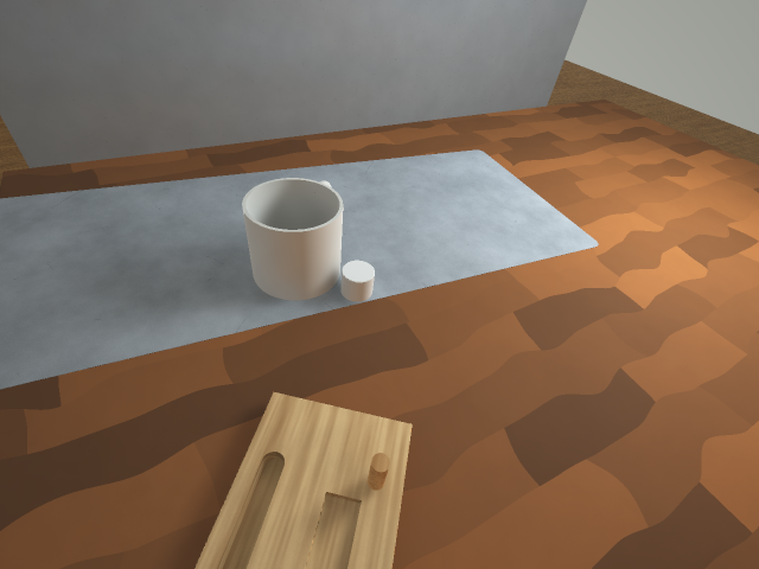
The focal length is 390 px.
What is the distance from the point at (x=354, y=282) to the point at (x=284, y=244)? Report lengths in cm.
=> 7 centimetres
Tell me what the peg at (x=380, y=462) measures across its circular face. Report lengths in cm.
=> 1 centimetre
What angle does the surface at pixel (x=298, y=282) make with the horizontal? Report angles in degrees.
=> 90 degrees
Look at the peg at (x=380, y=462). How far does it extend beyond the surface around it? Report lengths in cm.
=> 3 centimetres
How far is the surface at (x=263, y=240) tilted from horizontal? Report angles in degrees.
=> 90 degrees
